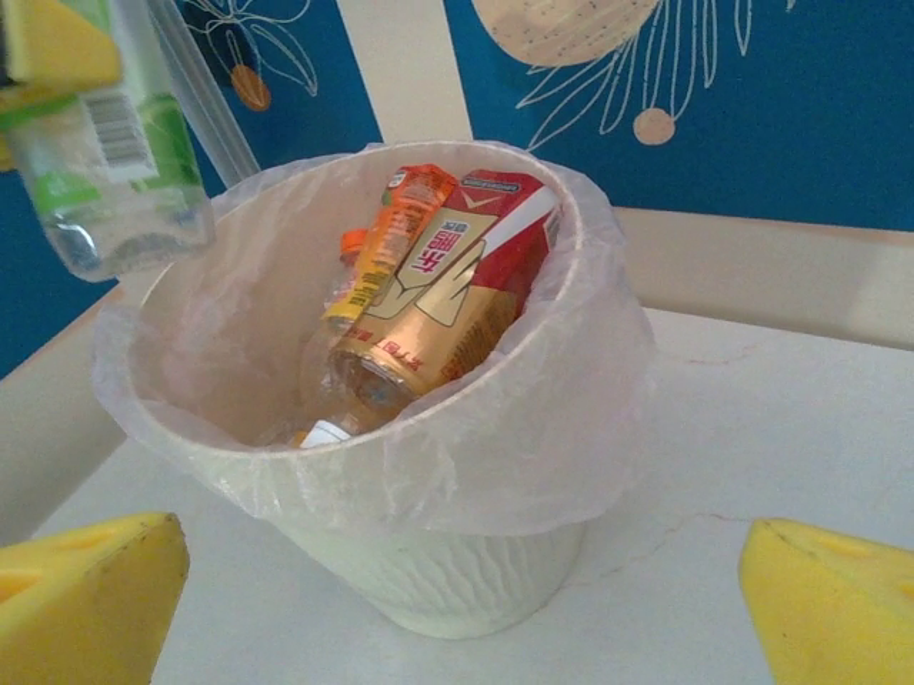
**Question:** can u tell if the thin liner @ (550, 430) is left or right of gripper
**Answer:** right

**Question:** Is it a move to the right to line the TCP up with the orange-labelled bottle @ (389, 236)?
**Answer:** no

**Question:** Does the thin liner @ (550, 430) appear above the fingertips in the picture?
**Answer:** yes

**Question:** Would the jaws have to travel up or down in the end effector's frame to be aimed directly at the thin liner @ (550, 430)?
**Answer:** down

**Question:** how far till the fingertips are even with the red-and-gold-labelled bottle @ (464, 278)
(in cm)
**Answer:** 18 cm

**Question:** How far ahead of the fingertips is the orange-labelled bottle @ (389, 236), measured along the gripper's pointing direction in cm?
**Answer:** 27 cm

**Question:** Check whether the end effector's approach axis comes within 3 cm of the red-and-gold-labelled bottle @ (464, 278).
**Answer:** yes

